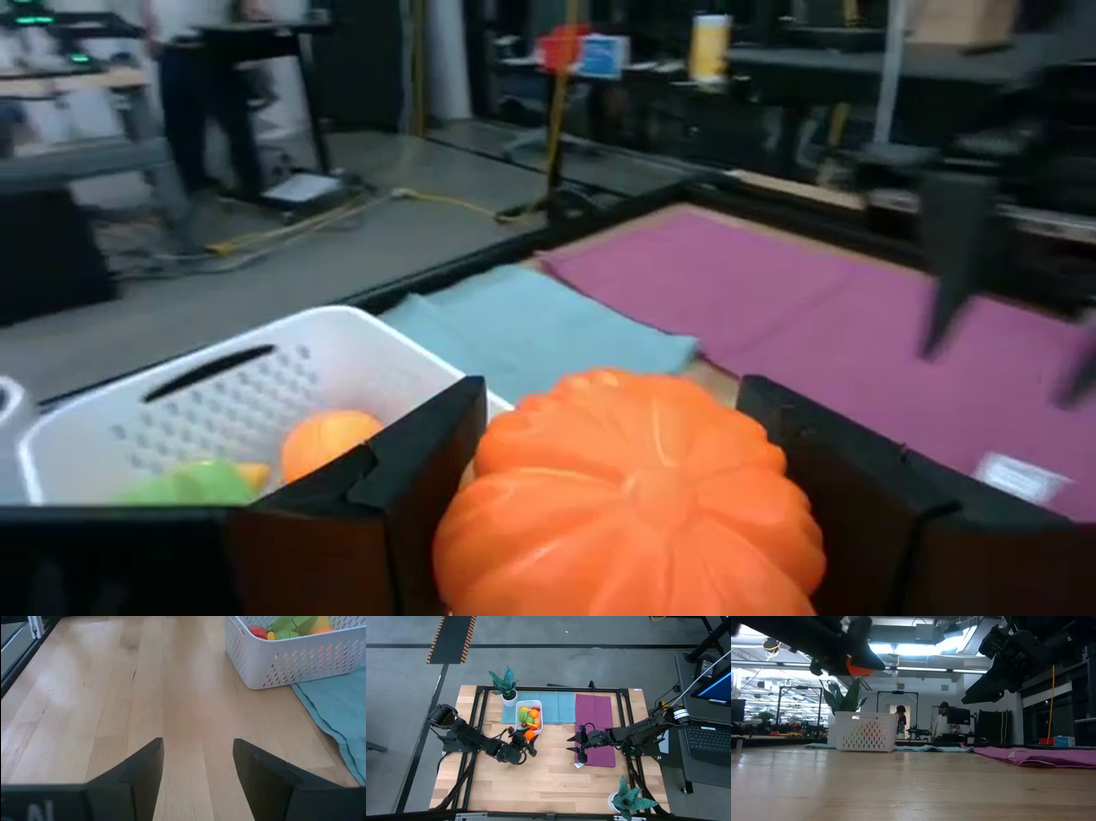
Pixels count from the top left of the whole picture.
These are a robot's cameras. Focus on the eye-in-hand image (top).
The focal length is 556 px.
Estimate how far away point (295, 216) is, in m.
3.254
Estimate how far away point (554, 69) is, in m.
2.456
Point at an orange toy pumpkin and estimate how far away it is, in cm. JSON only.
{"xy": [632, 503], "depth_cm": 6.3}
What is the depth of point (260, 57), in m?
3.130
